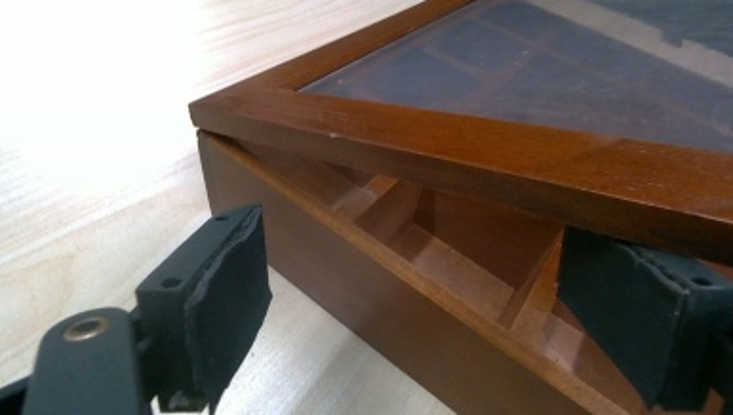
| pixel (349, 307) depth value | 15.4 centimeters |
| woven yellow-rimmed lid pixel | no woven yellow-rimmed lid in view |
| lid position in the image | (503, 155) |
